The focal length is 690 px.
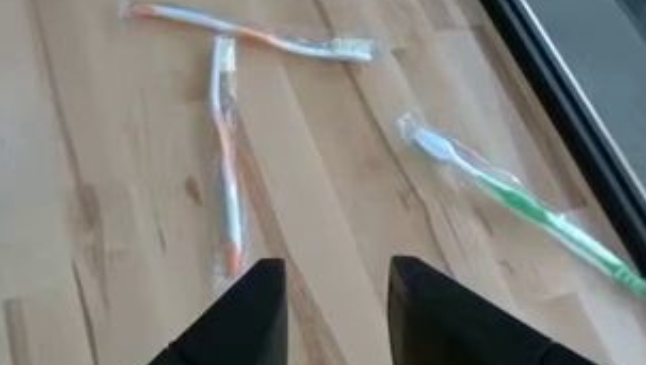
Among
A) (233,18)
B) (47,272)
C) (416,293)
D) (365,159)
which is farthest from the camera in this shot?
(233,18)

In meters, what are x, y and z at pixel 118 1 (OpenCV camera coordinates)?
(-0.156, -0.138, 0.522)

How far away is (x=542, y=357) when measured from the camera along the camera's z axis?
7.6 centimetres

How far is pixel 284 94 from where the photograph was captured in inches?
19.94

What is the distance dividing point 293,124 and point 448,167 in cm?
11.4

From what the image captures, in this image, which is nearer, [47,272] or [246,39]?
[47,272]

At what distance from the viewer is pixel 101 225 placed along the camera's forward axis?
1.420 feet

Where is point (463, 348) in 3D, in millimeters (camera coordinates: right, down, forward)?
(16, 19, 81)

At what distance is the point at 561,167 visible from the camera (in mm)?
517

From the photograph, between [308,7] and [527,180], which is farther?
[308,7]

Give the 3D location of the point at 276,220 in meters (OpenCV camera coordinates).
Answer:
(-0.031, 0.025, 0.456)

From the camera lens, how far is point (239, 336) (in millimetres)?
79

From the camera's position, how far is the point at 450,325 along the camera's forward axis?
0.283ft

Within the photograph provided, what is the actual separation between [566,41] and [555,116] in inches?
52.54

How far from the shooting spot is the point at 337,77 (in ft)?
1.712

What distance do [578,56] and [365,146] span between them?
1.413 m

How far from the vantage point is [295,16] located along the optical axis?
54.4 centimetres

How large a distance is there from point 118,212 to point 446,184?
224mm

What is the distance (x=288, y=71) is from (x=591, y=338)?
27.5 centimetres

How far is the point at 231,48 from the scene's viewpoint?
510 mm

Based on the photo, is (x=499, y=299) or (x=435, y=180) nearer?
(x=499, y=299)

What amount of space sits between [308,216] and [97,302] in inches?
5.67

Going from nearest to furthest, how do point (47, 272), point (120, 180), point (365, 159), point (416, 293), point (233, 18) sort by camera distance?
point (416, 293) → point (47, 272) → point (120, 180) → point (365, 159) → point (233, 18)
